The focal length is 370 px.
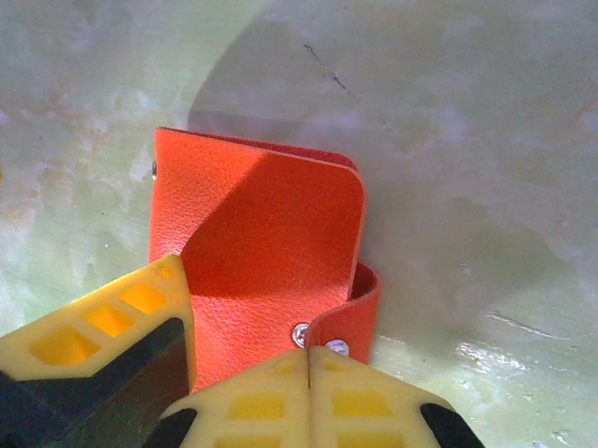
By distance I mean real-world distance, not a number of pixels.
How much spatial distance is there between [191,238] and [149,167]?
0.036 metres

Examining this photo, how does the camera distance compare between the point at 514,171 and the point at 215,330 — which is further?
the point at 215,330

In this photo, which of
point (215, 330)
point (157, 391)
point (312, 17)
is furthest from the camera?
point (215, 330)

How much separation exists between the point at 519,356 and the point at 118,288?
11.1 centimetres

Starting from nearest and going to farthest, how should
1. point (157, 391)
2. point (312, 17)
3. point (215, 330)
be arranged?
point (157, 391), point (312, 17), point (215, 330)

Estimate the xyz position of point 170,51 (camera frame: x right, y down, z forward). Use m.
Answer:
(-0.045, -0.059, 0.123)

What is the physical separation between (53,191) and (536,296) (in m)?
0.184

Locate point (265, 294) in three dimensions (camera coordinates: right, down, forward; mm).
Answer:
(-11, 22, 114)

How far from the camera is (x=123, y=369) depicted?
73 millimetres

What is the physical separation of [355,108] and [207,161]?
0.154ft

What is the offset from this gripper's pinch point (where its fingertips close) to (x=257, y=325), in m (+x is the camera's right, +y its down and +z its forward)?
(-0.016, -0.004, 0.025)

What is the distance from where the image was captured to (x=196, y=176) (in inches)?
4.48

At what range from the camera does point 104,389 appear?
67 mm

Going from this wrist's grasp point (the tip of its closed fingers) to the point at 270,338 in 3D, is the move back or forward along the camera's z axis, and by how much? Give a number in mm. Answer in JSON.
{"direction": "forward", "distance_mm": 25}

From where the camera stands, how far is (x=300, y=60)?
0.108 metres

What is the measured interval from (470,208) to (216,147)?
7.5 centimetres

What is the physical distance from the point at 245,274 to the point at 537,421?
9.6cm

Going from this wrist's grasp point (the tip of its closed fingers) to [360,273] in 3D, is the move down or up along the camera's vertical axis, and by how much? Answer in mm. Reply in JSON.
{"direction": "up", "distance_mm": 22}

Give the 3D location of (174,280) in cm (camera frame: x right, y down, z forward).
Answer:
(-3.8, 1.7, 10.8)

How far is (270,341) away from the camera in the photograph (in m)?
0.118

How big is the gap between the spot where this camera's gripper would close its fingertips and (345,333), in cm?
1.3

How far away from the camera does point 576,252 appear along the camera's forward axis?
0.092 meters

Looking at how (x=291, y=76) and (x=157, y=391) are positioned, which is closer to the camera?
(x=157, y=391)

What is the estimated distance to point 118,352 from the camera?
76mm

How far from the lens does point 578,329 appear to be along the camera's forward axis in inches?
3.75

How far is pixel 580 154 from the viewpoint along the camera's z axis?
8.8cm
